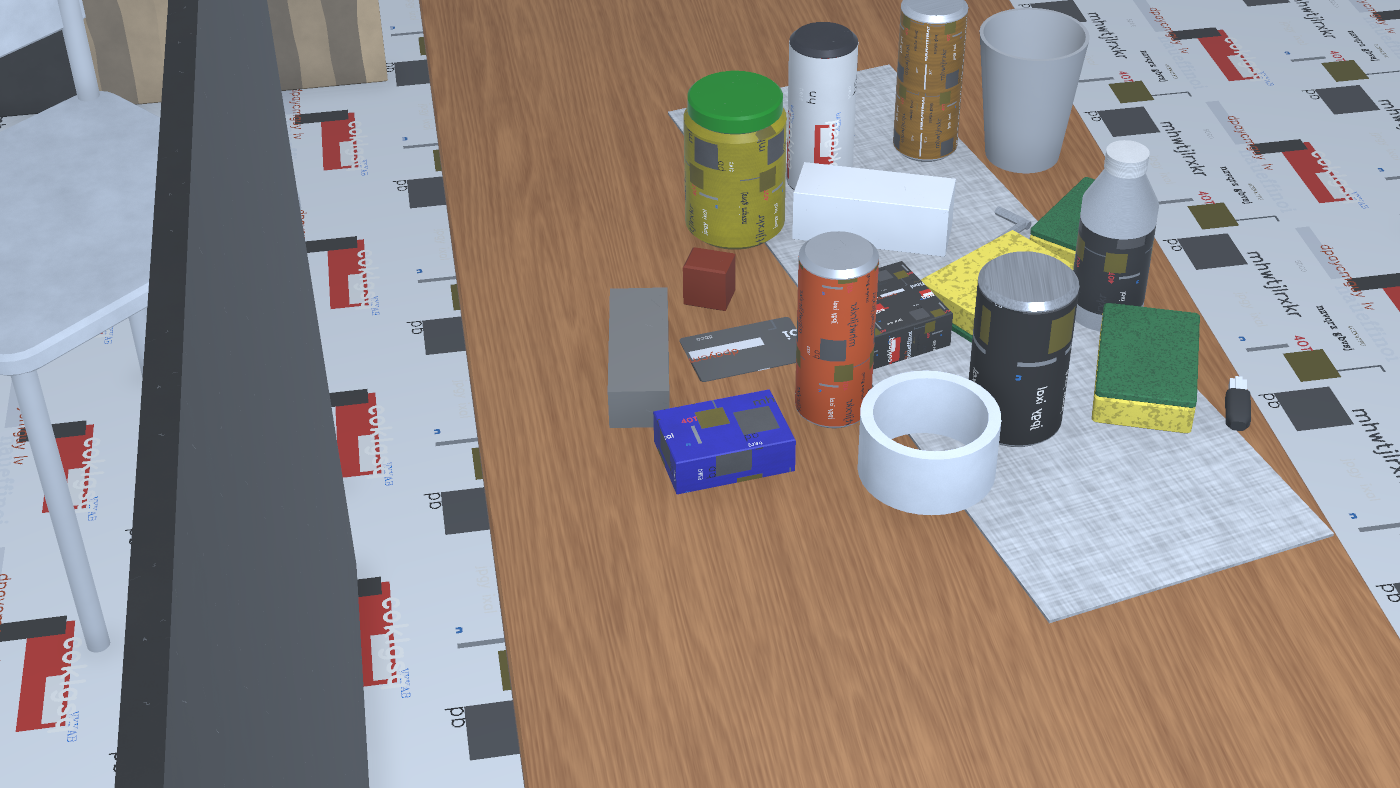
### Find the depth of the can at (1024,342). Measure in m.
1.33

### Find the depth of the block at (875,207). Measure in m.
1.55

### Find the depth of the roll of tape. Measure in m.
1.39

